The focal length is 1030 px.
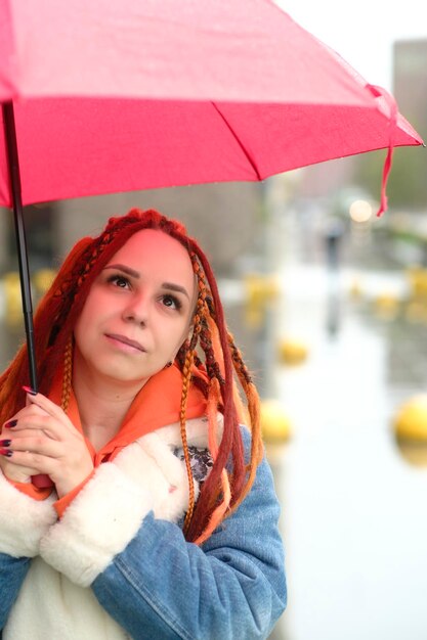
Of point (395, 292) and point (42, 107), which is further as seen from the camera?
point (395, 292)

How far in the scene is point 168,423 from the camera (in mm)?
2141

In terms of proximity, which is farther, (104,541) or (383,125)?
(383,125)

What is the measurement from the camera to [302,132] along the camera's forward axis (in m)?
2.56

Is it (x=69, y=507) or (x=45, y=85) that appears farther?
(x=69, y=507)

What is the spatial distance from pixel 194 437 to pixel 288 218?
73.6 meters

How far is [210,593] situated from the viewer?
76.4 inches

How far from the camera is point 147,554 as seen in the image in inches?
75.1

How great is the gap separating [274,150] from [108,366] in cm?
89

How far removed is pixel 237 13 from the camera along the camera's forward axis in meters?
1.88

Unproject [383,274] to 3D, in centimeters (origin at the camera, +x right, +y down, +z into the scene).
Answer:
(421, -113, 2542)

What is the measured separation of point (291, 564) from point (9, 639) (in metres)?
3.23

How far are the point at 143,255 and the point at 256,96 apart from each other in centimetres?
57

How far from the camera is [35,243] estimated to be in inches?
899

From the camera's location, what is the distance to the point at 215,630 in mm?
1953

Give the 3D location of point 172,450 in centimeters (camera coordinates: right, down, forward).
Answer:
(-8, 27, 213)

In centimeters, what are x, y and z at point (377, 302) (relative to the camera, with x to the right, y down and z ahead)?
(289, -32, 1812)

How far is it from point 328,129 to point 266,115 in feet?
0.53

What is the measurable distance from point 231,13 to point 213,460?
2.89 ft

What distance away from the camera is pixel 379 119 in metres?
2.39

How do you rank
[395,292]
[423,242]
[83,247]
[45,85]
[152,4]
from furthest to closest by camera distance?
[423,242] → [395,292] → [83,247] → [152,4] → [45,85]

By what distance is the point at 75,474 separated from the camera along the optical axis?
1.93 m

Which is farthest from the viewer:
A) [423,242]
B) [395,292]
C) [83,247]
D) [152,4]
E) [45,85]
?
[423,242]
